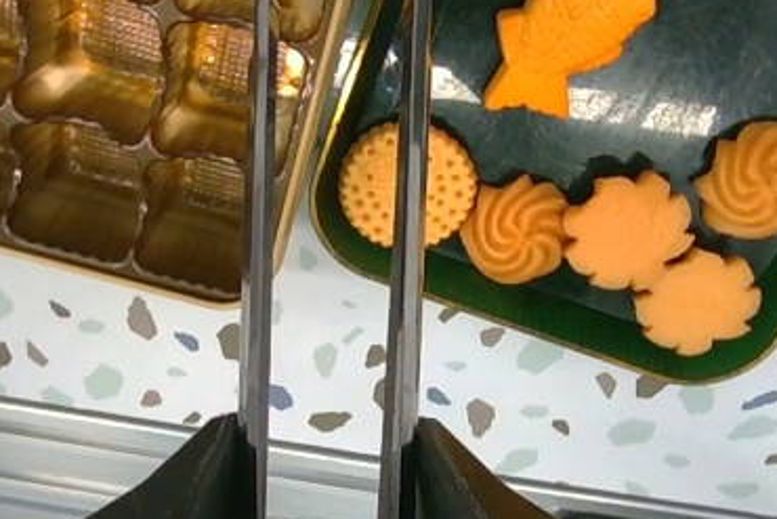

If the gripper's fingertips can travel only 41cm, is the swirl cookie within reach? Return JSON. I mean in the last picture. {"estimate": true}
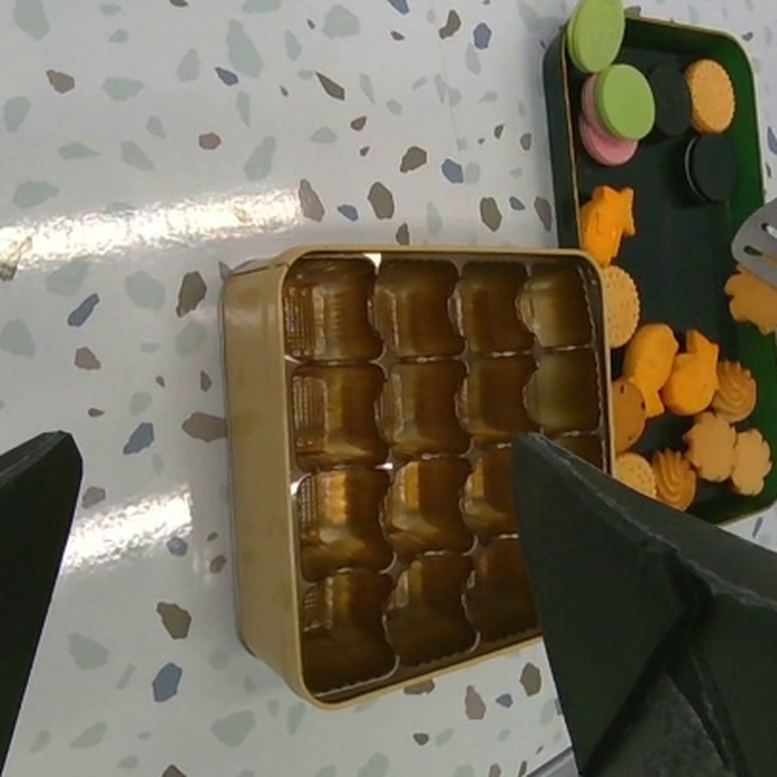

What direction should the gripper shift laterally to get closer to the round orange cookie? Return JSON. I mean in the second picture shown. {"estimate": "right"}
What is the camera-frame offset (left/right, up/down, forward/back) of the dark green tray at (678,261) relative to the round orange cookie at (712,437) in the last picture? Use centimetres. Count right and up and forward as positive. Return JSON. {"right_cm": -1.5, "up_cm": 11.2, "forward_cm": 1.6}
